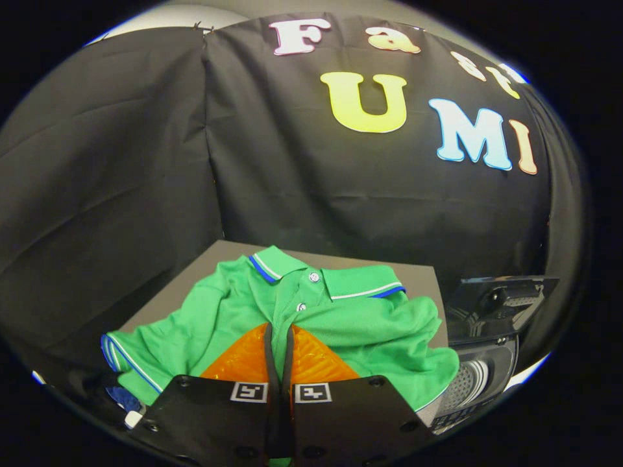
Operator: Can you measure the black cloth wall @ 122,162 to the grey table @ 169,295?
A: 259 mm B: 523 mm
Robot: B
Operator: Is it the black cloth wall @ 122,162 or the point at 439,133 that's closer to the camera?
A: the point at 439,133 B: the black cloth wall @ 122,162
Robot: B
Operator: For the point at 300,144 and the point at 234,282, which is farther from the camera?
A: the point at 300,144 B: the point at 234,282
Robot: A
Operator: Find the distance between the point at 263,331 and the point at 222,182.
A: 747 mm B: 1111 mm
Robot: A
